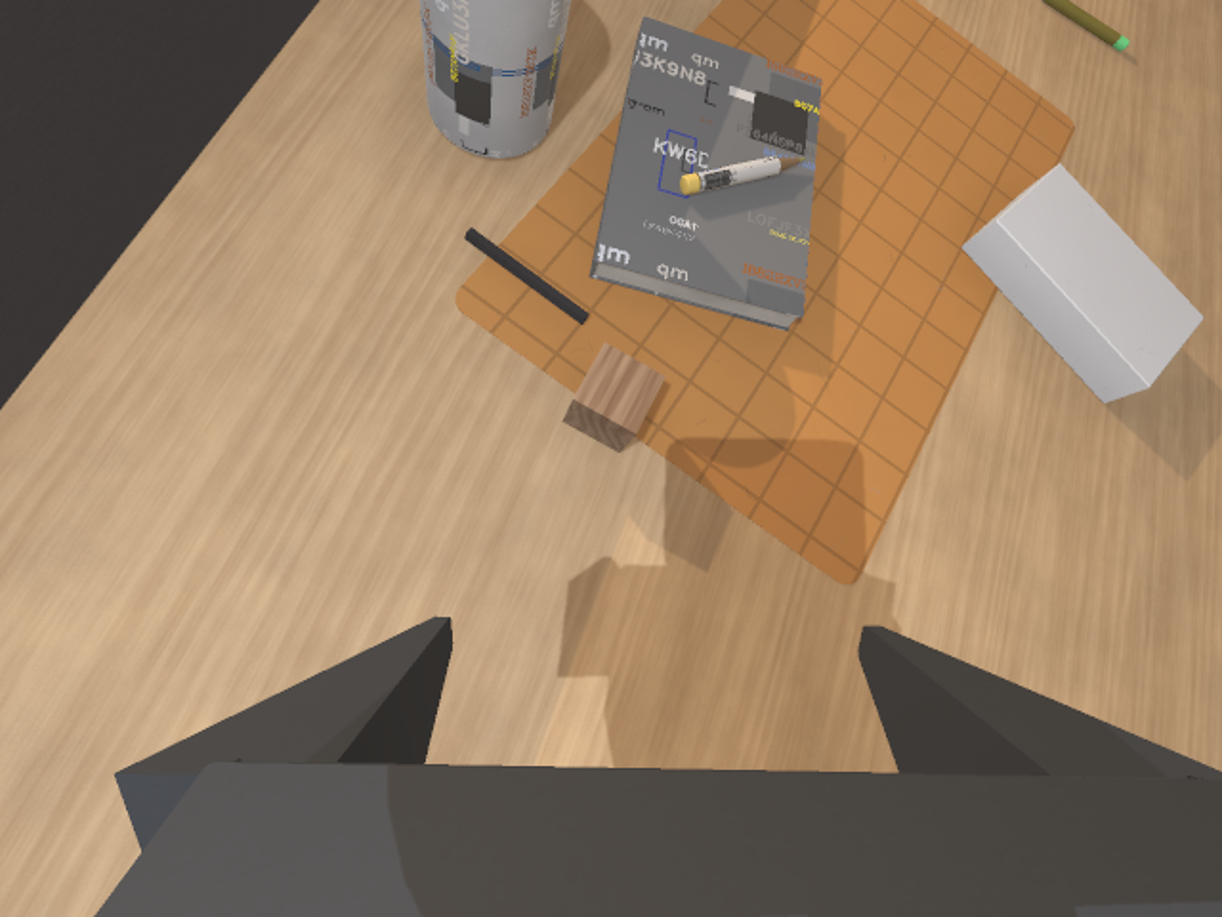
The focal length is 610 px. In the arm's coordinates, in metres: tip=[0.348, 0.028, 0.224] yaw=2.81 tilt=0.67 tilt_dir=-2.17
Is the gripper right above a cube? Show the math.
Cube: pixel (613, 398)
Going straight down, the gripper lands at: (535, 628)
Error right in the image ≈ 0.029 m
Error up in the image ≈ 0.112 m
Image right, in the arm's axes = (cos(yaw), sin(yaw)) = (cos(2.81), sin(2.81)) = (-0.946, 0.326)
Image up, in the arm's axes = (-sin(yaw), cos(yaw)) = (-0.326, -0.946)
Move = error right * image right + error up * image up = 0.029 * (-0.946, 0.326) + 0.112 * (-0.326, -0.946) = (-0.064, -0.096) m
Goal = tip + move = (0.348, 0.028) + (-0.064, -0.096) = (0.284, -0.068) m
Distance to move = sqrt((-0.064)^2 + (-0.096)^2) = 0.115 m
Lined up (within 0.02 m)? 0.115 >= 0.02, so no
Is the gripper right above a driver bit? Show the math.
Driver bit: pixel (526, 276)
Going straight down, the gripper lands at: (535, 628)
Error right in the image ≈ -0.017 m
Error up in the image ≈ 0.191 m
Image right, in the arm's axes = (cos(yaw), sin(yaw)) = (cos(2.81), sin(2.81)) = (-0.946, 0.326)
Image up, in the arm's axes = (-sin(yaw), cos(yaw)) = (-0.326, -0.946)
Move = error right * image right + error up * image up = -0.017 * (-0.946, 0.326) + 0.191 * (-0.326, -0.946) = (-0.046, -0.186) m
Goal = tip + move = (0.348, 0.028) + (-0.046, -0.186) = (0.302, -0.158) m
Distance to move = sqrt((-0.046)^2 + (-0.186)^2) = 0.192 m
Lined up (within 0.02 m)? 0.192 >= 0.02, so no
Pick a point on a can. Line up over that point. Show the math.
Can: pixel (493, 71)
Going straight down, the gripper lands at: (535, 628)
Error right in the image ≈ -0.042 m
Error up in the image ≈ 0.268 m
Image right, in the arm's axes = (cos(yaw), sin(yaw)) = (cos(2.81), sin(2.81)) = (-0.946, 0.326)
Image up, in the arm's axes = (-sin(yaw), cos(yaw)) = (-0.326, -0.946)
Move = error right * image right + error up * image up = -0.042 * (-0.946, 0.326) + 0.268 * (-0.326, -0.946) = (-0.048, -0.267) m
Goal = tip + move = (0.348, 0.028) + (-0.048, -0.267) = (0.300, -0.239) m
Distance to move = sqrt((-0.048)^2 + (-0.267)^2) = 0.271 m
Lined up already (within 0.02 m)? 0.271 >= 0.02, so no
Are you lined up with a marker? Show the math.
Marker: pixel (736, 174)
Going straight down, the gripper lands at: (535, 628)
Error right in the image ≈ 0.103 m
Error up in the image ≈ 0.266 m
Image right, in the arm's axes = (cos(yaw), sin(yaw)) = (cos(2.81), sin(2.81)) = (-0.946, 0.326)
Image up, in the arm's axes = (-sin(yaw), cos(yaw)) = (-0.326, -0.946)
Move = error right * image right + error up * image up = 0.103 * (-0.946, 0.326) + 0.266 * (-0.326, -0.946) = (-0.184, -0.218) m
Goal = tip + move = (0.348, 0.028) + (-0.184, -0.218) = (0.164, -0.190) m
Distance to move = sqrt((-0.184)^2 + (-0.218)^2) = 0.285 m
Lined up (within 0.02 m)? 0.285 >= 0.02, so no
